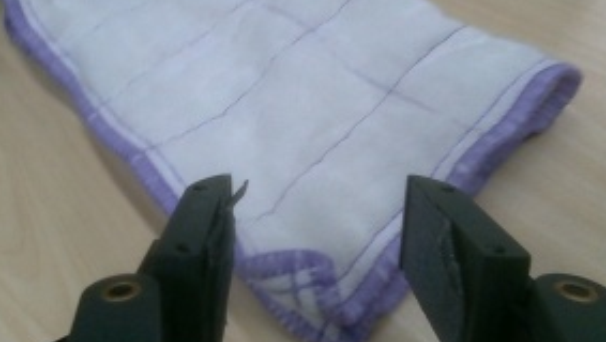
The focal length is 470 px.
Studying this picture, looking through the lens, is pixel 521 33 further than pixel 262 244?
Yes

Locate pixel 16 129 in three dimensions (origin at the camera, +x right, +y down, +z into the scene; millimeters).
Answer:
(-133, -19, 208)

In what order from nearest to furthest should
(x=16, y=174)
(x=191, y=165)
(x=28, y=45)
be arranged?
(x=191, y=165) < (x=16, y=174) < (x=28, y=45)

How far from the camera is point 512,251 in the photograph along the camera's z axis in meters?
0.072

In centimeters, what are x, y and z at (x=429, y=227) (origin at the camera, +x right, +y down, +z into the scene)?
(2.4, 1.1, 8.9)

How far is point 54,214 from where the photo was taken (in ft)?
0.584

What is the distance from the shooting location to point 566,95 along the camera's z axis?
0.536ft

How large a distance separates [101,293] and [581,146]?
158 mm

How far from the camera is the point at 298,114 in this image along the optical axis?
17.3cm

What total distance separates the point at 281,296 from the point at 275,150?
0.180 feet

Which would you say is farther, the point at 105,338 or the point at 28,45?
the point at 28,45

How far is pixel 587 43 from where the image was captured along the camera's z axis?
0.187m

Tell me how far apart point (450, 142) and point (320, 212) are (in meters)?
0.048

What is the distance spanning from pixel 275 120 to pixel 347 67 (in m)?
0.035

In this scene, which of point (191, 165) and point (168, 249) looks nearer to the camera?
point (168, 249)

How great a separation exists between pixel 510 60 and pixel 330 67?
63 millimetres

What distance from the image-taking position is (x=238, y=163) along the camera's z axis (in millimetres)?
166

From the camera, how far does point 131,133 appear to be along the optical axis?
7.01 inches

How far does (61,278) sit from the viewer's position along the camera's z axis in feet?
0.530

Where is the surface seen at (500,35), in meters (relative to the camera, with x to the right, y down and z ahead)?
(0.080, -0.055, 0.196)

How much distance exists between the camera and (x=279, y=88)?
18.0 cm

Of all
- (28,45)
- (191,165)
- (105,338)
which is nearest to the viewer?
(105,338)

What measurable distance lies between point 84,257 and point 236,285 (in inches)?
2.38
